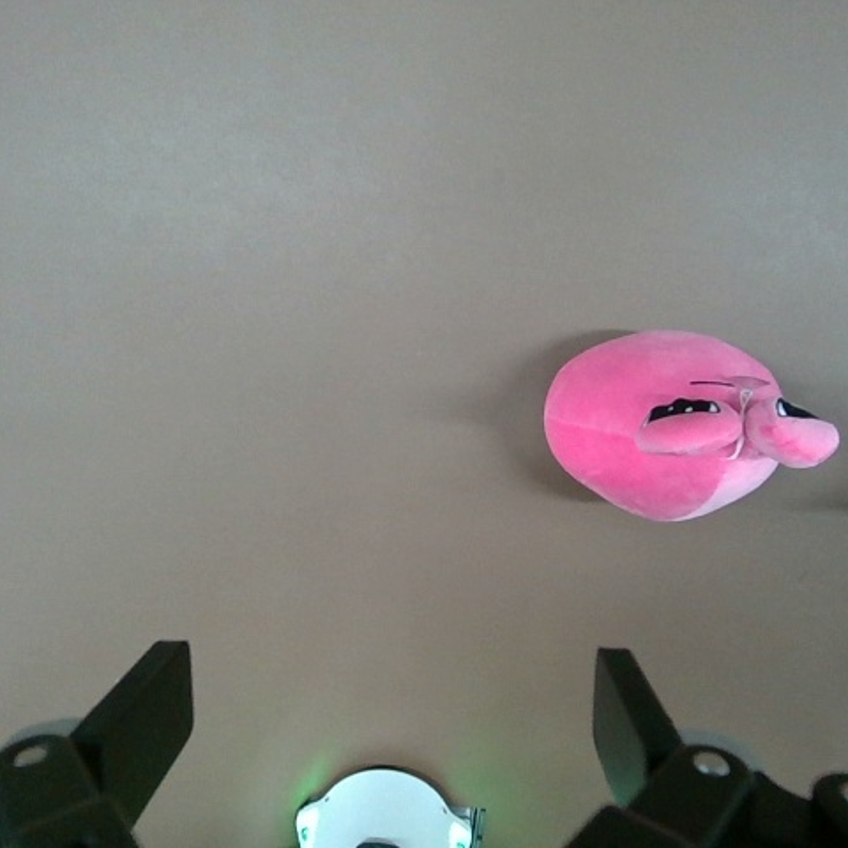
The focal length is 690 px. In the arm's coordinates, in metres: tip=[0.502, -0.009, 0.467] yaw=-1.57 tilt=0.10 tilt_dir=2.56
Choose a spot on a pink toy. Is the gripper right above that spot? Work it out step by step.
Pink toy: pixel (681, 424)
Spot straight below the gripper: (451, 417)
Error right in the image ≈ 0.148 m
Error up in the image ≈ 0.019 m
Image right, in the arm's axes = (cos(yaw), sin(yaw)) = (cos(-1.57), sin(-1.57)) = (0.001, -1.000)
Image up, in the arm's axes = (-sin(yaw), cos(yaw)) = (1.000, 0.001)
Move = error right × image right + error up × image up = 0.148 × (0.001, -1.000) + 0.019 × (1.000, 0.001) = (0.019, -0.148) m
New position = tip + move = (0.502, -0.009) + (0.019, -0.148) = (0.521, -0.157) m
Length of the move = √(0.019² + (-0.148)²) = 0.149 m
Lined up (within 0.02 m)? 0.149 ≥ 0.02, so no
